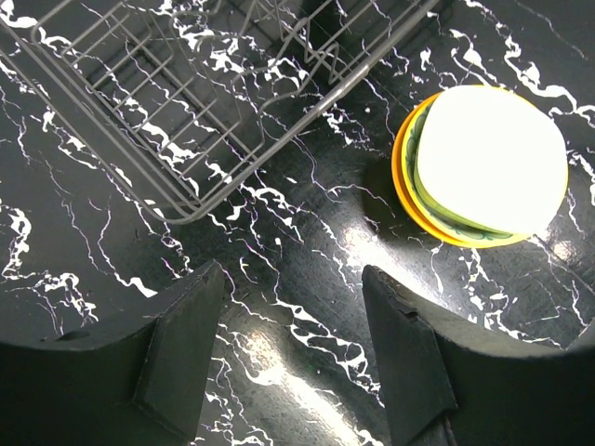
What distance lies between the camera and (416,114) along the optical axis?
0.265 meters

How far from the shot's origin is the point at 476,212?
234 mm

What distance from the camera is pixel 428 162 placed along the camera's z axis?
24.1 centimetres

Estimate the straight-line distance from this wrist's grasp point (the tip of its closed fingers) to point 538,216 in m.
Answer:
0.184

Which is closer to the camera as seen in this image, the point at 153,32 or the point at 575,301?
the point at 575,301

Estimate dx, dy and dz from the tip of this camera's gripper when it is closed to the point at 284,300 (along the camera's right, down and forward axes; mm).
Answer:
(-11, 49, 183)

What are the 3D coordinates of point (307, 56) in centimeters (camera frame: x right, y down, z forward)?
(0.8, -16.9, 35.8)

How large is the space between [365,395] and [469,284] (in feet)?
0.455

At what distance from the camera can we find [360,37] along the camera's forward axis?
36.3cm

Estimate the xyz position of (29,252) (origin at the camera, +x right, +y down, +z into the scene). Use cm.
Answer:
(-25.2, 2.4, 33.5)

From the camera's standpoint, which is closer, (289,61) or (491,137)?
(491,137)

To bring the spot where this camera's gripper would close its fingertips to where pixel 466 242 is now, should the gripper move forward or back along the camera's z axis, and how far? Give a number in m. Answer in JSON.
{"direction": "forward", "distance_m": 0.105}

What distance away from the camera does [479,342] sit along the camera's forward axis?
0.073 meters

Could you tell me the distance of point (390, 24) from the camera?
0.364 metres

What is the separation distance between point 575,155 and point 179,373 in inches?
16.16

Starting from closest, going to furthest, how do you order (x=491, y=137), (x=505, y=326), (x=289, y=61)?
(x=491, y=137) → (x=505, y=326) → (x=289, y=61)

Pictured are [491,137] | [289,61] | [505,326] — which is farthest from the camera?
[289,61]

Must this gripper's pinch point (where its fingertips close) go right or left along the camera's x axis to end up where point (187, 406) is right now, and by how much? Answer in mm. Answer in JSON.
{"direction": "left", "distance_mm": 30}

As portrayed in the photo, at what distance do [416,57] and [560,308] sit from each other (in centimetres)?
27.8

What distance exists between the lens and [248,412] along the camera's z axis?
0.320 meters

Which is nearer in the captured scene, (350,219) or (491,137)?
(491,137)

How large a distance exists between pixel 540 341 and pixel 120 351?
1.239 ft

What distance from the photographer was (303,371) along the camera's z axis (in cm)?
32.5

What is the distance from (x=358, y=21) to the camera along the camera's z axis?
0.365m

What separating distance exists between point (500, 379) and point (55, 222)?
1.270 ft

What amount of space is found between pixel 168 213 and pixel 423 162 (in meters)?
0.231

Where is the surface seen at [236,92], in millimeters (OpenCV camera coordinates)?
(-61, -132, 355)
